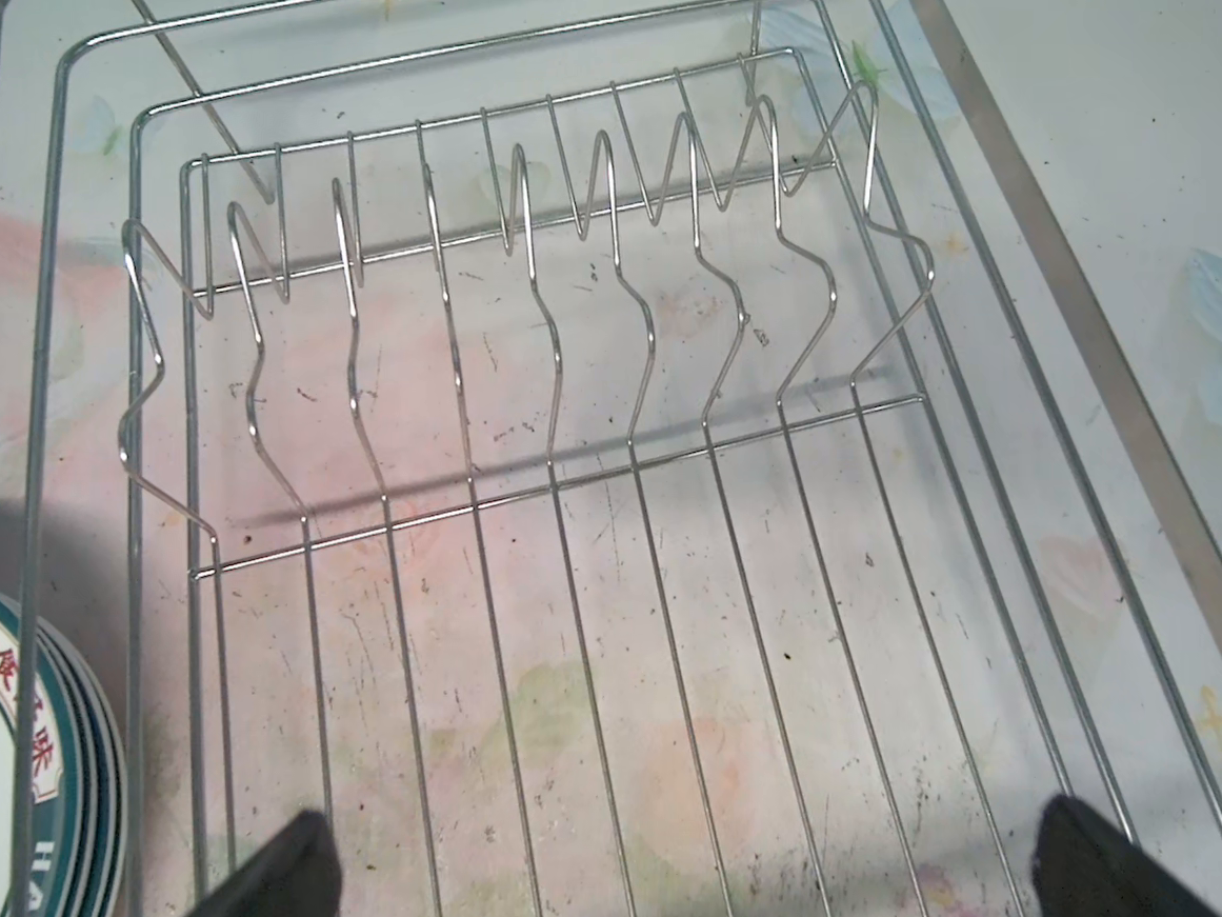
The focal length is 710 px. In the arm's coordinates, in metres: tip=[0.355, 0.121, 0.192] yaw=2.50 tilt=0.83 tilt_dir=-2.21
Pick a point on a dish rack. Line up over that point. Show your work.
Dish rack: pixel (588, 587)
Spot straight below the gripper: (673, 768)
Offset right in the picture ≈ -0.033 m
Offset up in the picture ≈ 0.060 m
Picture right, in the arm's axes = (cos(yaw), sin(yaw)) = (cos(2.50), sin(2.50)) = (-0.801, 0.598)
Picture up, in the arm's axes = (-sin(yaw), cos(yaw)) = (-0.598, -0.801)
Move = offset right × picture right + offset up × picture up = -0.033 × (-0.801, 0.598) + 0.060 × (-0.598, -0.801) = (-0.009, -0.068) m
New position = tip + move = (0.355, 0.121) + (-0.009, -0.068) = (0.346, 0.053) m
Distance to move = √((-0.009)² + (-0.068)²) = 0.069 m
Lined up to begin with (within 0.02 m)? 0.069 ≥ 0.02, so no
